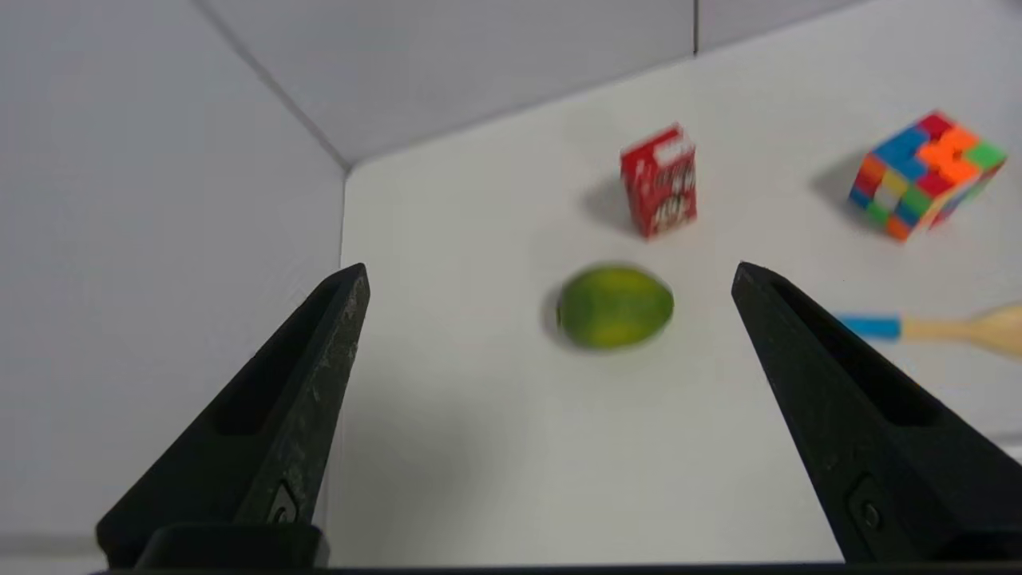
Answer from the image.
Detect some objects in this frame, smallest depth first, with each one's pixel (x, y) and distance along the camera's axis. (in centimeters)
wooden spoon: [999, 331]; 33.0 cm
colorful puzzle cube: [917, 178]; 34.2 cm
green mango: [606, 307]; 36.5 cm
red small box: [658, 172]; 37.4 cm

